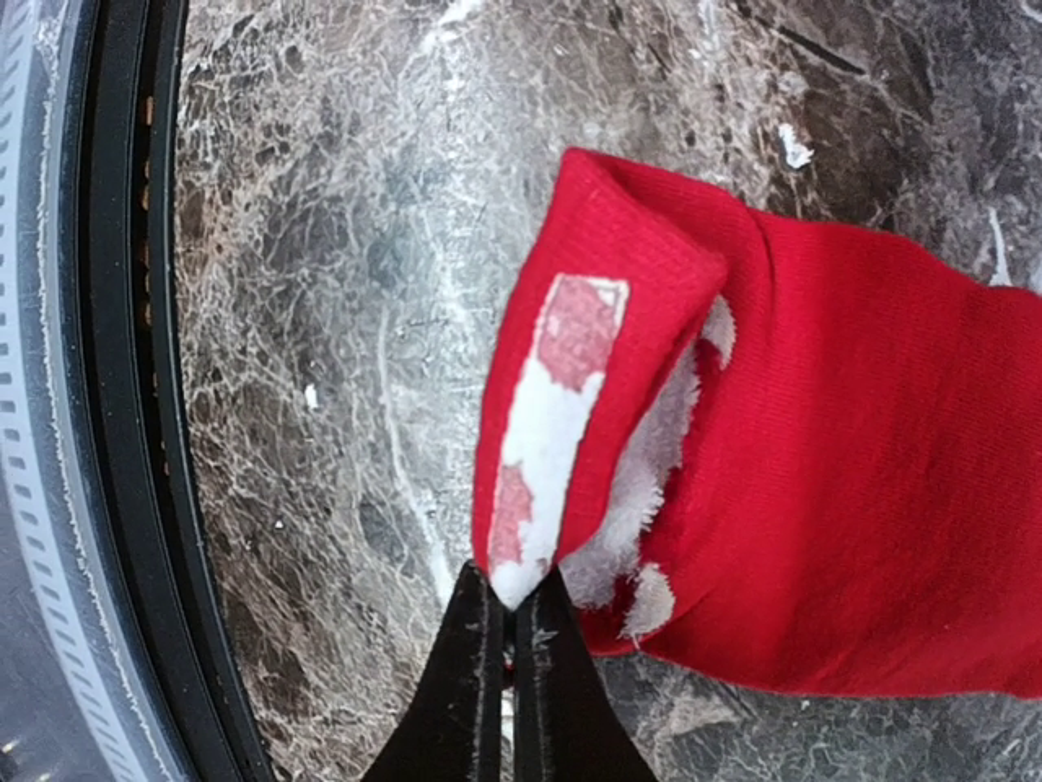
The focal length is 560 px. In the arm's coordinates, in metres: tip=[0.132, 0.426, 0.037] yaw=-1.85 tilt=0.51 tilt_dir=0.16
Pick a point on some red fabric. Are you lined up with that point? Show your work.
Red fabric: pixel (844, 538)
Spot straight below the gripper: (543, 531)
Offset right in the image ≈ 0.053 m
Offset up in the image ≈ 0.006 m
Image right, in the arm's axes = (cos(yaw), sin(yaw)) = (cos(-1.85), sin(-1.85)) = (-0.276, -0.961)
Image up, in the arm's axes = (-sin(yaw), cos(yaw)) = (0.961, -0.276)
Move = offset right · image right + offset up · image up = 0.053 · (-0.276, -0.961) + 0.006 · (0.961, -0.276) = (-0.009, -0.053) m
Goal = tip + move = (0.132, 0.426) + (-0.009, -0.053) = (0.123, 0.373) m
Length of the move = √((-0.009)² + (-0.053)²) = 0.054 m
Lined up (within 0.02 m)? 0.054 ≥ 0.02, so no
